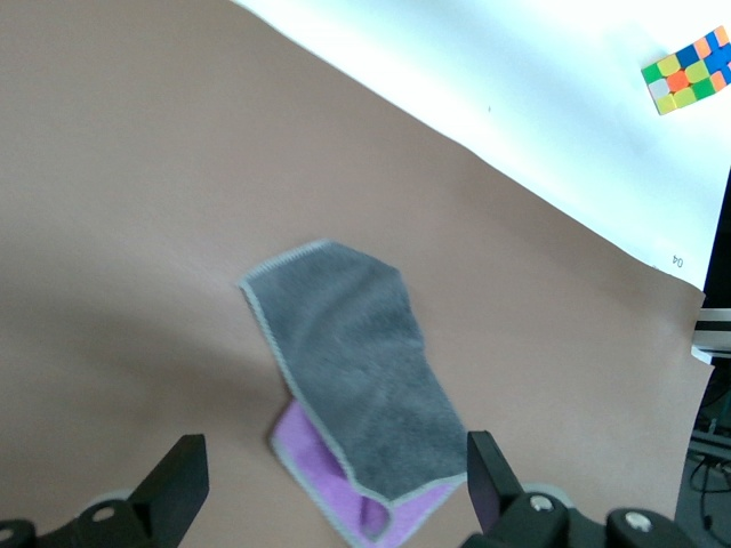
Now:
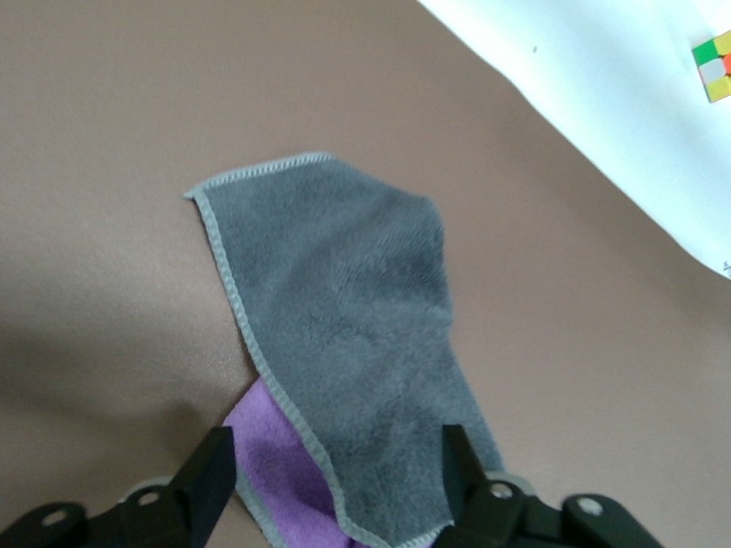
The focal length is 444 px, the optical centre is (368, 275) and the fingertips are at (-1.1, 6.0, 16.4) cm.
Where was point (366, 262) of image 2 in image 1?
[356, 320]
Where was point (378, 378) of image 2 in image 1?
[370, 396]
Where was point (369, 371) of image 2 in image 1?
[364, 392]
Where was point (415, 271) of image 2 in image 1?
[391, 321]
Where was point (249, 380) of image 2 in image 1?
[288, 400]
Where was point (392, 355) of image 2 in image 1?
[378, 380]
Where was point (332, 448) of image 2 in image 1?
[344, 443]
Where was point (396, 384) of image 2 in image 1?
[382, 399]
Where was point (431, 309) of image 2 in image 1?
[407, 342]
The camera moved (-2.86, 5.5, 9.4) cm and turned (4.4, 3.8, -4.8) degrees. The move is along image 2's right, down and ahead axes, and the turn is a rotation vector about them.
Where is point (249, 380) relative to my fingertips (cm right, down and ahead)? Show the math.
Match in image 1: (288, 400)
Lens distortion: small
Corrected for the turn = (288, 400) rotated by (-4.4, -3.8, 4.8) degrees = (243, 431)
Disparity in y = 431 − 380 = 51 px
Pixels from centre = 431 − 275 = 156 px
Depth = (focal length × move down − pixels from centre × move ahead) ÷ disparity = (444 × 5.5 − 156 × 9.4) ÷ 51 = (2442 − 1466.4) ÷ 51 = 975.6 ÷ 51 = 19.1 cm
Right of the camera = (x − centre x) × depth ÷ focal length = (249 − 368) × 19.1 ÷ 444 = -5.1 cm
Down from the camera = (y − centre y) × depth ÷ focal length = (380 − 275) × 19.1 ÷ 444 = 4.5 cm
Offset = (right, down, depth) − fingertips = (-5.1, 4.5, 19.1) − (-1.1, 6.0, 16.4) = (-4.0, -1.5, 2.7) cm
Between the fingers? no
